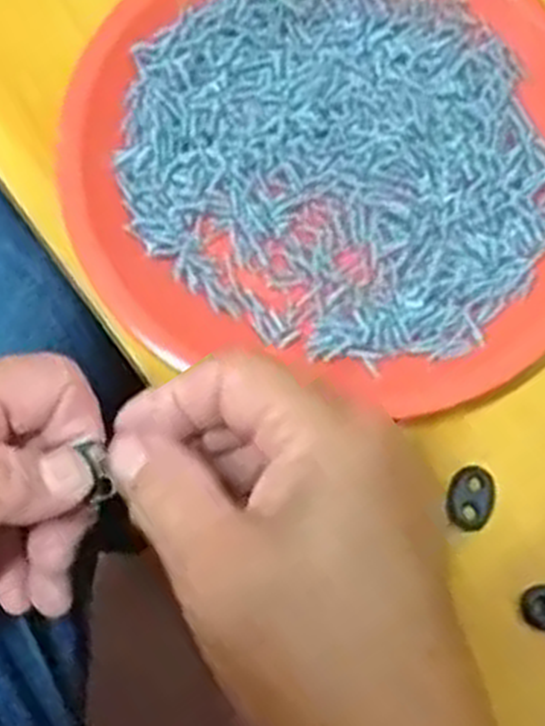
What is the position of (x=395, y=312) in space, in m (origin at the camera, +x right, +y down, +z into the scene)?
(0.043, -0.018, 0.381)

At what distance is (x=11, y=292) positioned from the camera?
388 mm

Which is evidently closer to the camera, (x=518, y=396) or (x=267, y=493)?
(x=267, y=493)

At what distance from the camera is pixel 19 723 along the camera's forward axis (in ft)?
1.298

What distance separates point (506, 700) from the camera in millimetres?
356

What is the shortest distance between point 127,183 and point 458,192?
0.397 ft

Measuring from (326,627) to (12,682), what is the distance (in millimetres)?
201

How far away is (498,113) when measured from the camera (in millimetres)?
406

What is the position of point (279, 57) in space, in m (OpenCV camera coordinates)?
(0.002, -0.116, 0.408)

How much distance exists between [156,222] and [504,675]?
19.5 centimetres

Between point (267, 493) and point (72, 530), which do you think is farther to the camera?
point (72, 530)

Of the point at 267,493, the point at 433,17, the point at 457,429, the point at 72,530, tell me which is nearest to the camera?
the point at 267,493

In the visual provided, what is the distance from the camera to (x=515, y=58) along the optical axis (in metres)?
0.410

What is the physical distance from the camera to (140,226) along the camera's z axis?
14.96 inches

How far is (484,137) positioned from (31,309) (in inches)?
7.08

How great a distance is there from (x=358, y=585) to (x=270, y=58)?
23.5cm

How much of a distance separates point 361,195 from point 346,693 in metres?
0.211

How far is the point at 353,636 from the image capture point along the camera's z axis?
237 millimetres

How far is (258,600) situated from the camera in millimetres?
246

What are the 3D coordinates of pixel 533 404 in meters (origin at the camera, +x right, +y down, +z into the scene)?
(0.091, 0.014, 0.383)

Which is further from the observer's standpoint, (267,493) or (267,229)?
(267,229)

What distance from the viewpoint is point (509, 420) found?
1.246ft

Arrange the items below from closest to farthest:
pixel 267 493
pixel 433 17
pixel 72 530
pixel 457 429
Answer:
1. pixel 267 493
2. pixel 72 530
3. pixel 457 429
4. pixel 433 17
